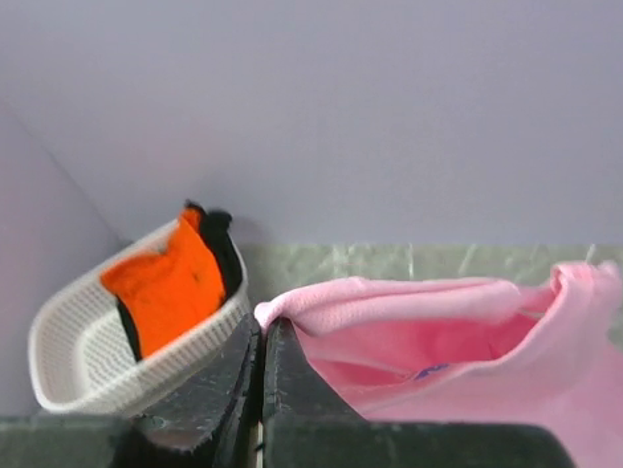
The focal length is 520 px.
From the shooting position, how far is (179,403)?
81 mm

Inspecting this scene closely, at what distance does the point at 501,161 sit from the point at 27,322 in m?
0.76

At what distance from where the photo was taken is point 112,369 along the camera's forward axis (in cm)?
81.0

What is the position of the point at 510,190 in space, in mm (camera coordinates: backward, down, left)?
(-679, -55, -253)

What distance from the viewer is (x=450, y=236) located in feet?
2.54

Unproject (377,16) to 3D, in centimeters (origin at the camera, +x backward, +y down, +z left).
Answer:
(-55.0, -22.3, -6.7)

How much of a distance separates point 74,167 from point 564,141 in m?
0.75

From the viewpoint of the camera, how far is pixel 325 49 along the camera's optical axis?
59.3 centimetres

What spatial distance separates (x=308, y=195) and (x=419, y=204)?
0.16 metres

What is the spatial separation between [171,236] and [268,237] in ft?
0.54

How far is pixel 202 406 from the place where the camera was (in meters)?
0.08

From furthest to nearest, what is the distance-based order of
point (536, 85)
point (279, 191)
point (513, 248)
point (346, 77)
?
point (279, 191) > point (513, 248) > point (346, 77) > point (536, 85)

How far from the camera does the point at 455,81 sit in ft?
1.91

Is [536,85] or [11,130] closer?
[536,85]

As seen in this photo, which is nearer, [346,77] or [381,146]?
[346,77]

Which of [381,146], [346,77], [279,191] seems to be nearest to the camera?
[346,77]

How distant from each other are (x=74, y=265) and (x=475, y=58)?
74.4cm

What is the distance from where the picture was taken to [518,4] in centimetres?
50.6

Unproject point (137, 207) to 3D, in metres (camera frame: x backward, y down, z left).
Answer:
(-0.930, -0.047, 0.316)

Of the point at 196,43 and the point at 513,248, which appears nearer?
the point at 196,43

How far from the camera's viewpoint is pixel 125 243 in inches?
40.79

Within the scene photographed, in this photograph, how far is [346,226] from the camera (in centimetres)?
81.6

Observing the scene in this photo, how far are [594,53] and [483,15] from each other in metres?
0.11
